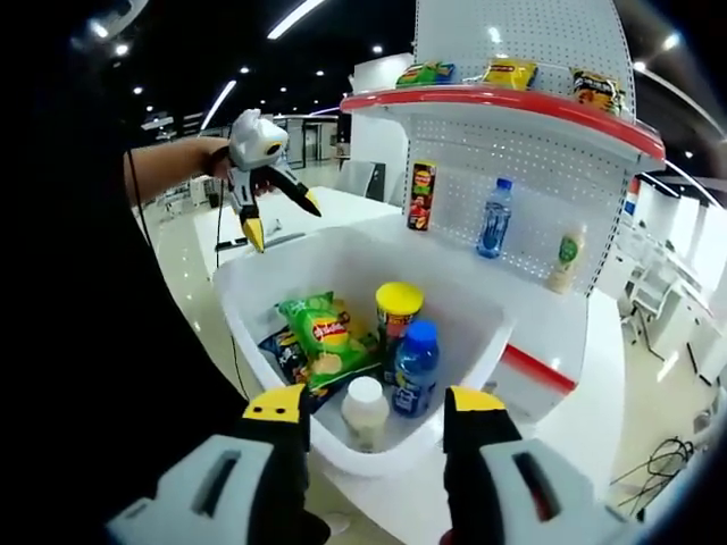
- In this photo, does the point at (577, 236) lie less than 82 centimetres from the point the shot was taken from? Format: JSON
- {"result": true}
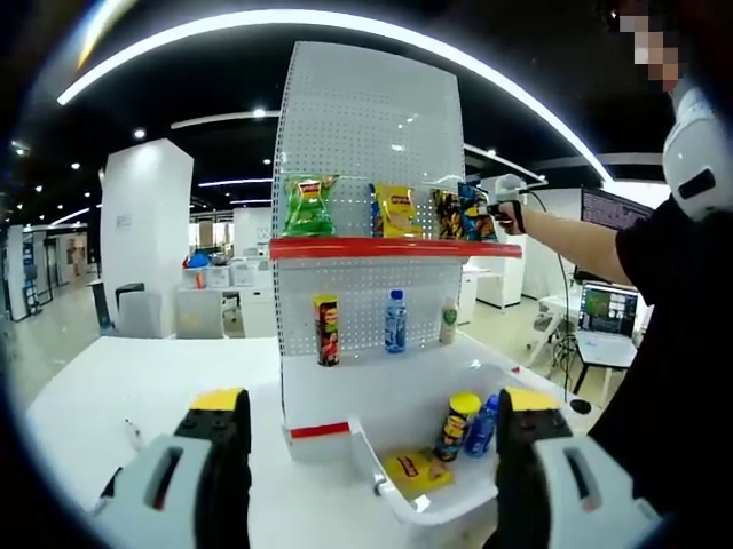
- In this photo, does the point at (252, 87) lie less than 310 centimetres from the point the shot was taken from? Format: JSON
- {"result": true}
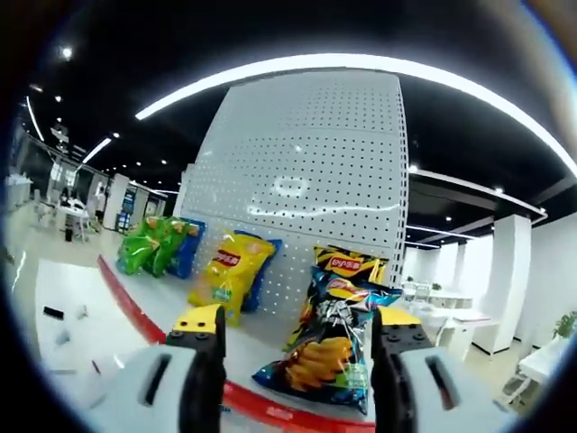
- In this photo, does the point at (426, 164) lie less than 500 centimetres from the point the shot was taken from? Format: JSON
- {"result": true}
